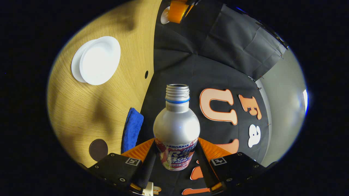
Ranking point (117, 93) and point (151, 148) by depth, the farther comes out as point (117, 93).
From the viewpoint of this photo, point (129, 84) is 30.3 cm away.
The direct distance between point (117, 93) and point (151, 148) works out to 22.1 cm.
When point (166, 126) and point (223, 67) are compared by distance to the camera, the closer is point (166, 126).
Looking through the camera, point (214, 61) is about 69.3 cm away.
